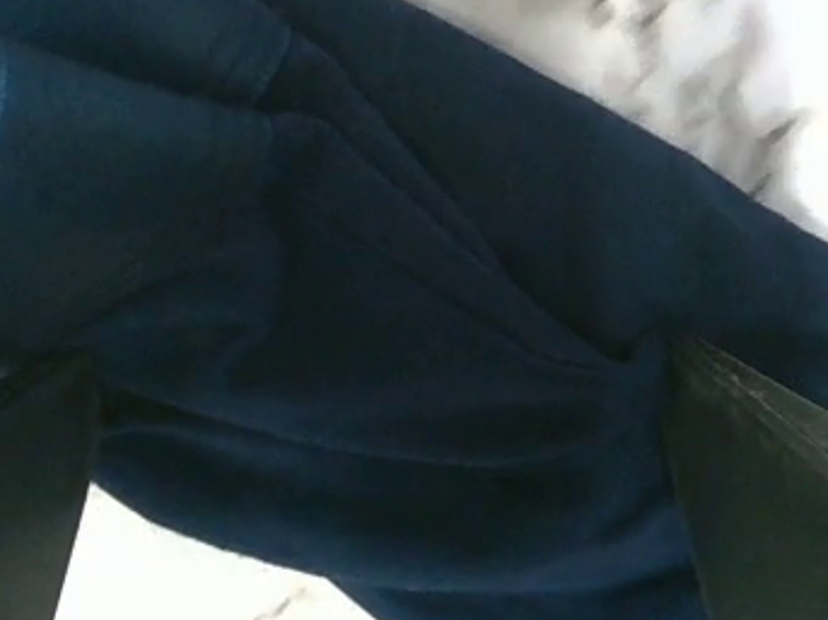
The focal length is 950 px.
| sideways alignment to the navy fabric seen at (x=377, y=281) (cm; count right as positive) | 0.1 |
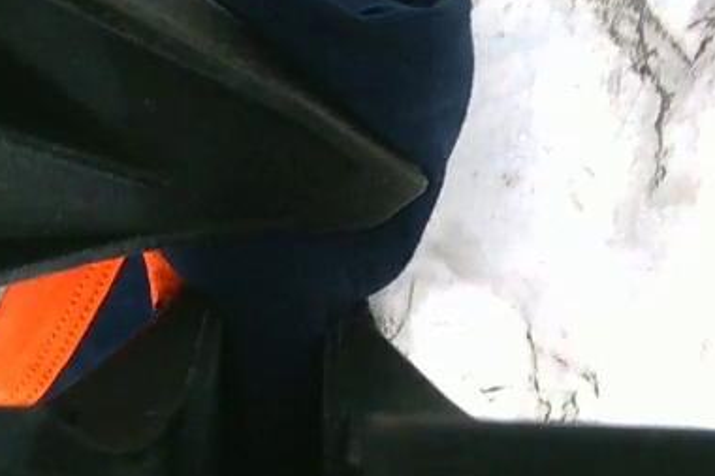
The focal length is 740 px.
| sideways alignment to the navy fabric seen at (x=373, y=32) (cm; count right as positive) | 1.5 |
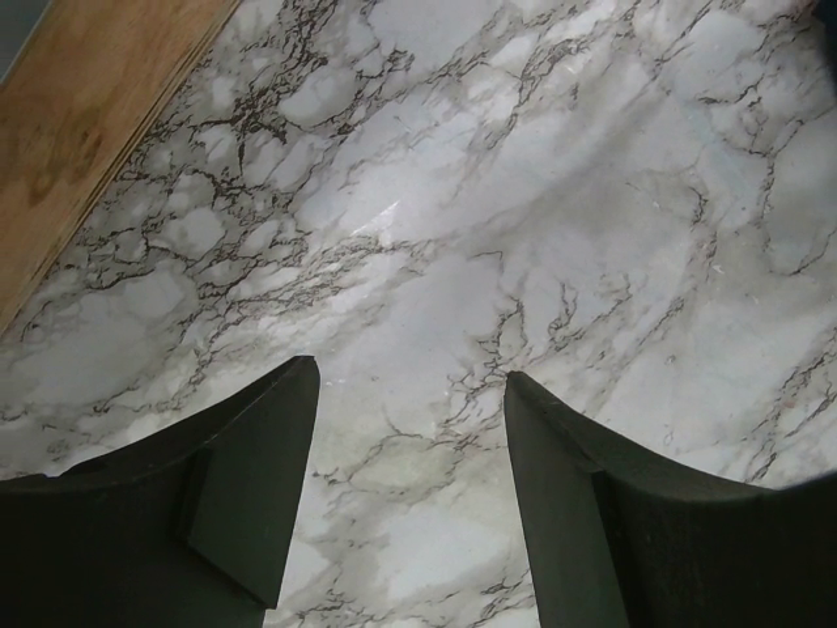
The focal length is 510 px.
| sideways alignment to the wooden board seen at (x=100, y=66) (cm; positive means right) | -14.6 |
